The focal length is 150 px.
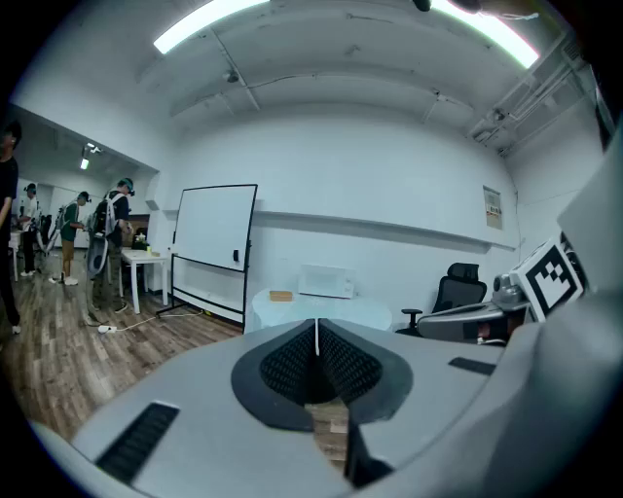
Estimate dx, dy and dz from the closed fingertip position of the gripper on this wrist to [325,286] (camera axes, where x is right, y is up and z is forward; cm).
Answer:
(9.1, -25.4, 104.6)

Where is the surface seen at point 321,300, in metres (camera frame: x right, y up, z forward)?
(0.065, -0.401, 1.097)

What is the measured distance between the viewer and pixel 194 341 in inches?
46.03

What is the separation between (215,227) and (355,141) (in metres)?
1.808

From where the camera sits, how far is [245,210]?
4.514ft

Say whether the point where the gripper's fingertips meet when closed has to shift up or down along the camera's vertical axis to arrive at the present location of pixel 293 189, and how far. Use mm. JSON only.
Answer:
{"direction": "up", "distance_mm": 674}

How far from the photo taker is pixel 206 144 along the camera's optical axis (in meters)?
1.697

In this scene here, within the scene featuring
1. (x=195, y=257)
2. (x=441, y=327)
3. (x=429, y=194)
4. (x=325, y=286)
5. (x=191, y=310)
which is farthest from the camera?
(x=191, y=310)

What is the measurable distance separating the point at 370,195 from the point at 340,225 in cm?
42.7

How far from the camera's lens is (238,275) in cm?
169.2

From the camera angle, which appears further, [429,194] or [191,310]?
[191,310]

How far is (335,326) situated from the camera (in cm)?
9.9

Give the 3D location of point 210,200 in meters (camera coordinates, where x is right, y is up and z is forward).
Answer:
(-1.180, 0.548, 1.452)

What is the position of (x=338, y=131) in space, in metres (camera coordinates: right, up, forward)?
(0.285, 1.338, 1.414)

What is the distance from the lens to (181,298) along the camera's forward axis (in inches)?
73.31

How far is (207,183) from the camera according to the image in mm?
1657

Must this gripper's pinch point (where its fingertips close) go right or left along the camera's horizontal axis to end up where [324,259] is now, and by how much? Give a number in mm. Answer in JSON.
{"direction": "right", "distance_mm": 112}

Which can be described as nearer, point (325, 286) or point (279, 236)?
point (325, 286)

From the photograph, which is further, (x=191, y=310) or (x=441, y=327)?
(x=191, y=310)

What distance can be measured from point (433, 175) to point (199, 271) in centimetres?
322.9

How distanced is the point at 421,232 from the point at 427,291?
656 millimetres

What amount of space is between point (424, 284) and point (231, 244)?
211.2 centimetres

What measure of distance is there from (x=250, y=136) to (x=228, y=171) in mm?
557

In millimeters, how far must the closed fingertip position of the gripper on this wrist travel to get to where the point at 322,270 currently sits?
1056

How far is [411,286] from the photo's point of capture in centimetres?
139.4

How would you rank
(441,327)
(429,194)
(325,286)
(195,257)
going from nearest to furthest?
(441,327), (325,286), (429,194), (195,257)

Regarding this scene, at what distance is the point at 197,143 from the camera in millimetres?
1737
